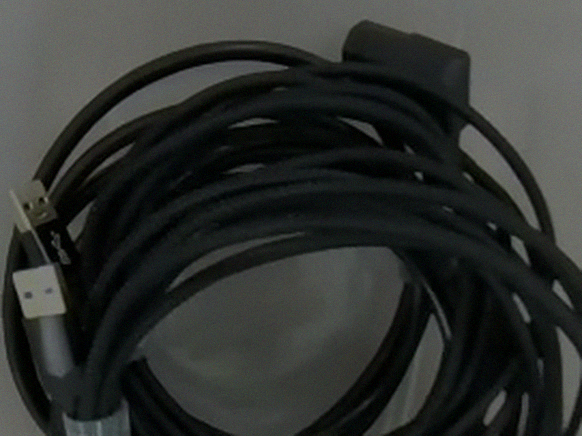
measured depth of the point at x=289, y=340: 10.8 inches
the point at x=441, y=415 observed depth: 8.8 inches
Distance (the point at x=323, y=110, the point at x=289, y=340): 3.6 inches
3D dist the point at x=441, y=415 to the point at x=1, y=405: 5.7 inches
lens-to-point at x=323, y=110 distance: 8.7 inches
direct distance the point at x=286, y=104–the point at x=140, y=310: 2.8 inches
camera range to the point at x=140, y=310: 7.5 inches
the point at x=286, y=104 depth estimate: 8.5 inches
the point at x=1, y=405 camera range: 9.7 inches
